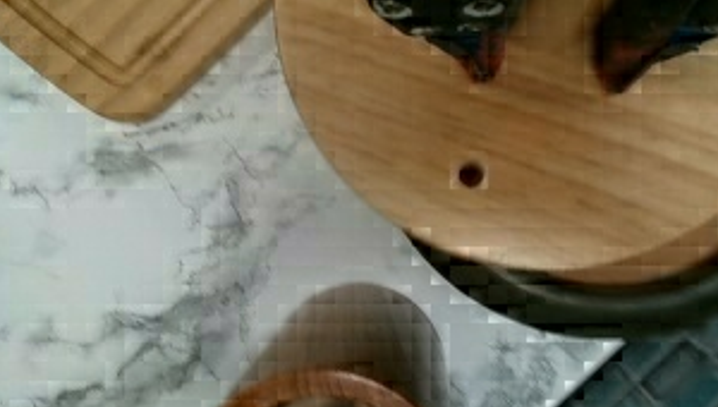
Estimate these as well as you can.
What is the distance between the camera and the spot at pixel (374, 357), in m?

0.257 m.

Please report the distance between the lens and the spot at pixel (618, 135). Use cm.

17.4 cm.

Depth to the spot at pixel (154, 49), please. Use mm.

360 mm.

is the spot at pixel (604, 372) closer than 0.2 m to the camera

No.

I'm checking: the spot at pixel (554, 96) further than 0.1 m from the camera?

Yes.

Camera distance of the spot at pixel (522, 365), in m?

0.380 m.

